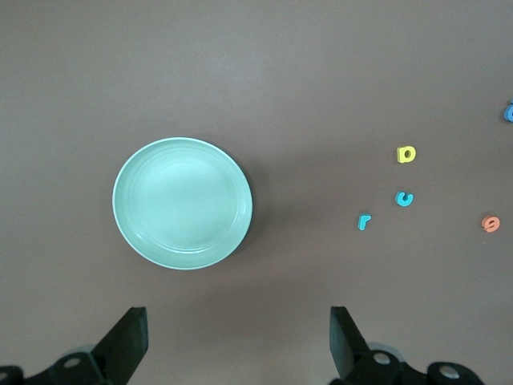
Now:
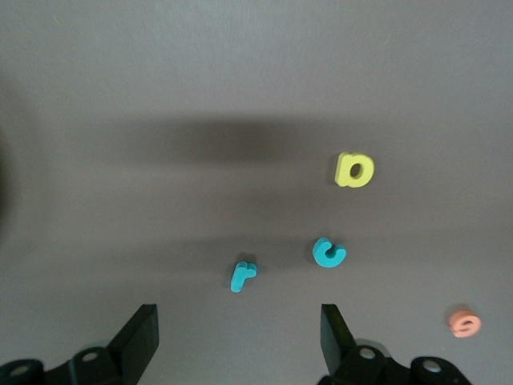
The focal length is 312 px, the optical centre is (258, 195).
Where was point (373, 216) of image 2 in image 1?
[421, 174]
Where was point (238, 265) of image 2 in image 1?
[360, 216]
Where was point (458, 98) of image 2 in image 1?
[445, 108]
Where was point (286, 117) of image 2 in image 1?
[369, 138]
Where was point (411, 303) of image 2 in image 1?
[456, 217]
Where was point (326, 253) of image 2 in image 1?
[403, 198]
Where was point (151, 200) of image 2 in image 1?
[314, 192]
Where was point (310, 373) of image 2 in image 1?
[411, 274]
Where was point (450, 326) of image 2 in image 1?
[483, 227]
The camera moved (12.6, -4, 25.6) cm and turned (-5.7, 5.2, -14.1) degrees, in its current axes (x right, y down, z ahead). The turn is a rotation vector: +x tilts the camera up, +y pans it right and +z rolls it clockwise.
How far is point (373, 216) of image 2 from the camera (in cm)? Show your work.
In image 1: (421, 174)
Lens distortion: small
Corrected for the turn = (421, 174) rotated by (5.7, -5.2, 14.1) degrees = (391, 180)
Shift in y = 180 − 216 = -36 px
Pixels from centre = 180 − 195 = -15 px
Depth = (focal length × move down − pixels from centre × move ahead) / shift = (312 × (-4) − (-15) × 25.6) / (-36) = (-1248 − (-384)) / (-36) = -864 / (-36) = 24.0 cm
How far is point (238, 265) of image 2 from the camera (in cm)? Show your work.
In image 1: (360, 216)
Lens distortion: small
Corrected for the turn = (360, 216) rotated by (5.7, -5.2, 14.1) degrees = (325, 205)
Shift in x = 325 − 238 = 87 px
Pixels from centre = 325 − 258 = 67 px
Depth = (focal length × move right − pixels from centre × move ahead) / shift = (312 × 12.6 − 67 × 25.6) / 87 = (3931.2 − 1715.2) / 87 = 2216 / 87 = 25.5 cm
